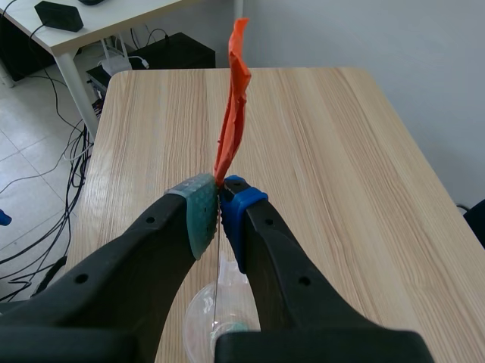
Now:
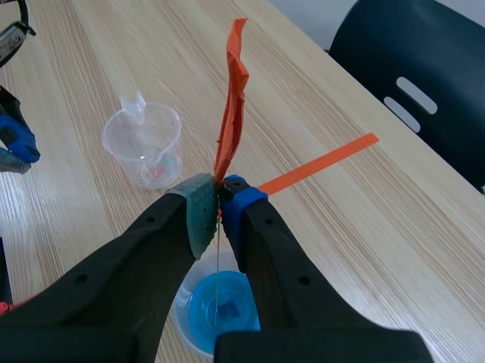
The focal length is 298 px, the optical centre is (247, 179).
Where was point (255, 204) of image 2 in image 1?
on the gripper
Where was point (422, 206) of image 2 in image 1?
out of view
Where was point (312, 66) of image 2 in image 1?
[452, 248]
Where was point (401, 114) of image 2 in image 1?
out of view
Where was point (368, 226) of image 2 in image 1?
out of view
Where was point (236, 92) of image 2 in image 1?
on the gripper
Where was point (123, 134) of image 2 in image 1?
[205, 309]
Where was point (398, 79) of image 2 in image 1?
out of view
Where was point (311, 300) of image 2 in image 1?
on the gripper
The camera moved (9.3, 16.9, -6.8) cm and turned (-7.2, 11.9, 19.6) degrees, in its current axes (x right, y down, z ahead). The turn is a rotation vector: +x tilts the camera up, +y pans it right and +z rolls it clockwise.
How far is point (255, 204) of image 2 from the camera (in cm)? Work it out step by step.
Match in image 1: it moves with the camera, so can't triangulate
Depth ≈ 10.0 cm
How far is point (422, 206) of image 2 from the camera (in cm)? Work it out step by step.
Match in image 1: out of view, so can't triangulate
Depth ≈ 41.0 cm
